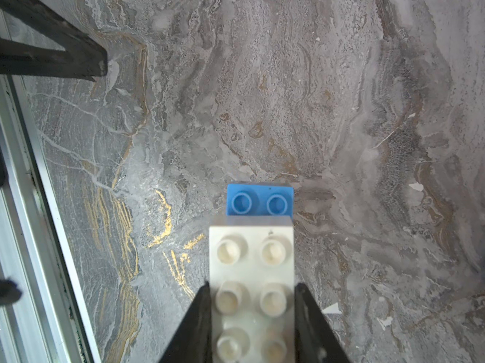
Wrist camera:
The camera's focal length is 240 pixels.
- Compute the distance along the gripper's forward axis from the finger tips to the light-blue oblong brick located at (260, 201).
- Roughly 2.9 centimeters
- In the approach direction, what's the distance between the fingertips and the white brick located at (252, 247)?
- Roughly 0.6 centimeters
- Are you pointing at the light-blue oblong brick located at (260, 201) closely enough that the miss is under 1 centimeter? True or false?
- False
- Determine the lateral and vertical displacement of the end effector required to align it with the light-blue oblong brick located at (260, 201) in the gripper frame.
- 0.2 centimeters to the right, 2.3 centimeters up
